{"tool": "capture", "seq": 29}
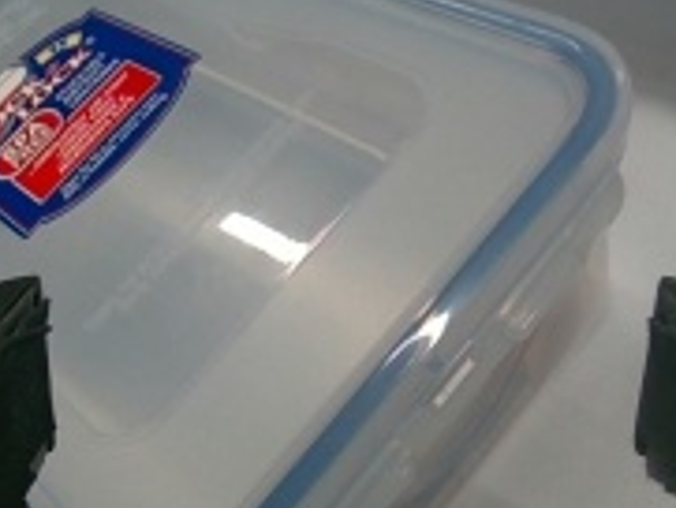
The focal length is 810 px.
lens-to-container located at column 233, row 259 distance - 15.5 cm.
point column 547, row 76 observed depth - 15.3 cm.
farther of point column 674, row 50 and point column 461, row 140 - Point column 674, row 50.
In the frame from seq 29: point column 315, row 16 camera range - 18.0 cm.
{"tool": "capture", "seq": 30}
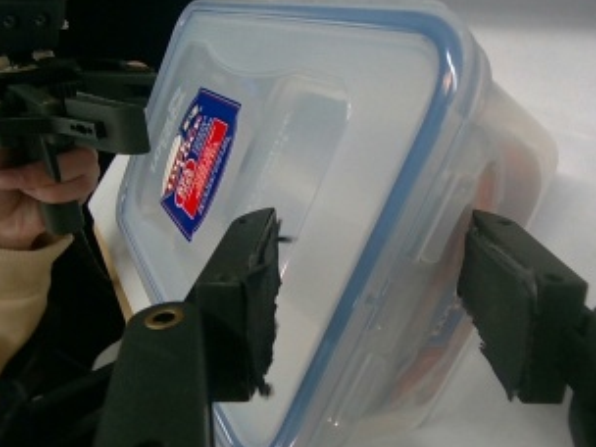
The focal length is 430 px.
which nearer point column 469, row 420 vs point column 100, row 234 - Point column 469, row 420.
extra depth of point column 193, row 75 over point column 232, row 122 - 3.3 cm.
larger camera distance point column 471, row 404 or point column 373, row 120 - Point column 471, row 404.
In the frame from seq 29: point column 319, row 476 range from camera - 12.0 cm.
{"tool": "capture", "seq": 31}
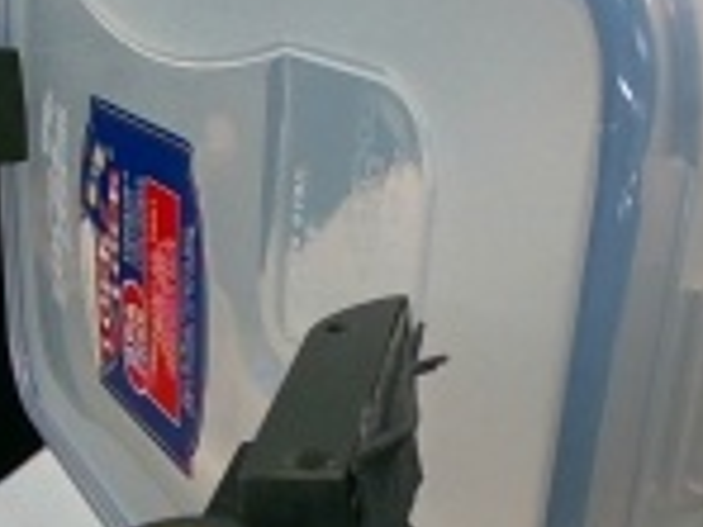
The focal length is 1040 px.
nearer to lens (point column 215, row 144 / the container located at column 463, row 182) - The container located at column 463, row 182.
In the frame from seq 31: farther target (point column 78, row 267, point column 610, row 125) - Point column 78, row 267.
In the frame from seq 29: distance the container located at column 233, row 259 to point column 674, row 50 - 14.1 cm.
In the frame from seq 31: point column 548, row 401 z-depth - 9.3 cm.
